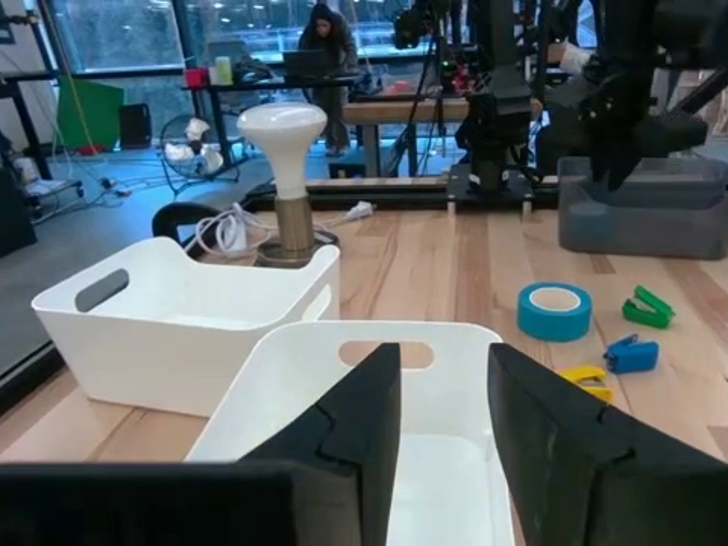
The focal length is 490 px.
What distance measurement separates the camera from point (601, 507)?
57 mm

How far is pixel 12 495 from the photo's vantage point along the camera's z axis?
3.7 cm

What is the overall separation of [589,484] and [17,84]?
468.3cm

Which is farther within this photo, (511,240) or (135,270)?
(511,240)

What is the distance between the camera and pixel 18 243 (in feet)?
10.693

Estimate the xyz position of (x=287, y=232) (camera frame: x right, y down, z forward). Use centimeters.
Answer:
(-8.7, -4.6, 57.8)

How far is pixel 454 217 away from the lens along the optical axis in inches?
27.26

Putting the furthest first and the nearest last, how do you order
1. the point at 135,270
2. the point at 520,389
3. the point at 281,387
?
the point at 135,270 → the point at 281,387 → the point at 520,389

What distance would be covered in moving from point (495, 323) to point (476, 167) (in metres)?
0.332

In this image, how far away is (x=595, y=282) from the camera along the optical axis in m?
0.484

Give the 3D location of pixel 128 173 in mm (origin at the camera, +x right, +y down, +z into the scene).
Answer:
(-2046, -866, 4444)

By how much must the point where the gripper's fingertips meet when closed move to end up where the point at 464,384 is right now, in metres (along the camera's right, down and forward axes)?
(0.042, 0.046, 0.181)

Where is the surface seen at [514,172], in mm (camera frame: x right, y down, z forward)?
(227, -152, 725)

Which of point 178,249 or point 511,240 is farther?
point 511,240

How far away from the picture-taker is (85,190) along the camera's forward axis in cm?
410.3

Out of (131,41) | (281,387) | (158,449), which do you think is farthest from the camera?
(131,41)

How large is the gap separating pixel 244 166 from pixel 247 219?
341.9 cm

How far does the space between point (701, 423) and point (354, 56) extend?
3337 millimetres

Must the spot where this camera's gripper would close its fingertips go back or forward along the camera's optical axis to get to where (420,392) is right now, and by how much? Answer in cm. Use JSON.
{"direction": "forward", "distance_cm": 19.1}

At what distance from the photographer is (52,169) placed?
427.8cm

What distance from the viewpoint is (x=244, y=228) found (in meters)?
0.637

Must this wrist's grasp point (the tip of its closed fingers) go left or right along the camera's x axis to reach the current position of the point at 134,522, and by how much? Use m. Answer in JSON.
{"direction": "left", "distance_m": 0.036}

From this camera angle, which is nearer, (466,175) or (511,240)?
(511,240)

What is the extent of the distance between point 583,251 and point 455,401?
340mm

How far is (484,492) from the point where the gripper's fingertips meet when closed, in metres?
0.195

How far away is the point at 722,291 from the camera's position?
445mm

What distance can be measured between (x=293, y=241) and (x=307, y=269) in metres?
0.167
